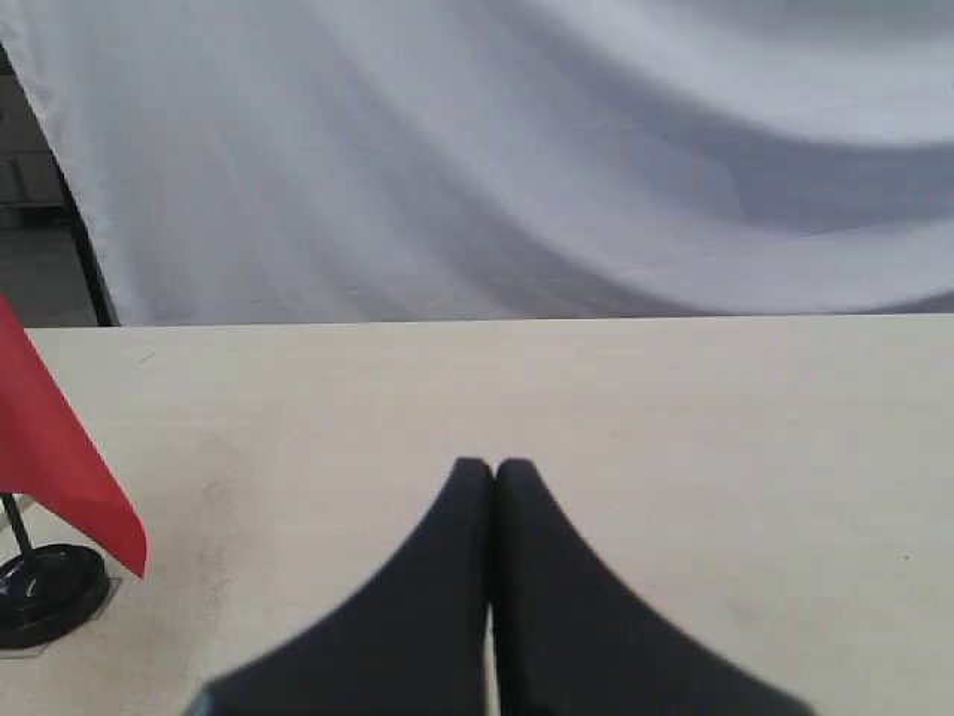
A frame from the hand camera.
Operator: Need the left-right offset of the flag wrt the fingertips. Give it in inches. Return JSON. Count left as positive.
Robot: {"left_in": 7.1}
Operator: How far is it, along the gripper's heading, from the fingertips to the flag? Give it in inches. Return JSON.
Robot: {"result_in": 7.0}
